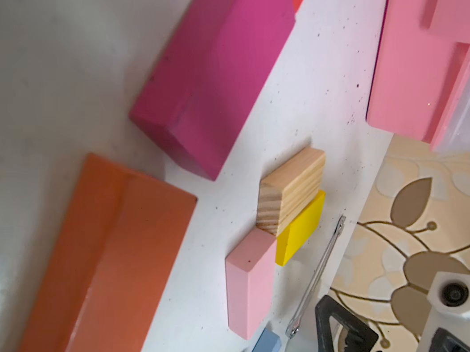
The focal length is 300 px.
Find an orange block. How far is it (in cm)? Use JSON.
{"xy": [127, 220], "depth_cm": 6.7}
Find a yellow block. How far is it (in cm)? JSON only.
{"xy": [296, 233], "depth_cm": 19.1}
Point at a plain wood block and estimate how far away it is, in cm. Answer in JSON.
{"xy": [290, 184], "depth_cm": 15.5}
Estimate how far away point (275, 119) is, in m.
0.14
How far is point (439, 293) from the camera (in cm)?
27.5
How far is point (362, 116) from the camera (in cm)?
29.8
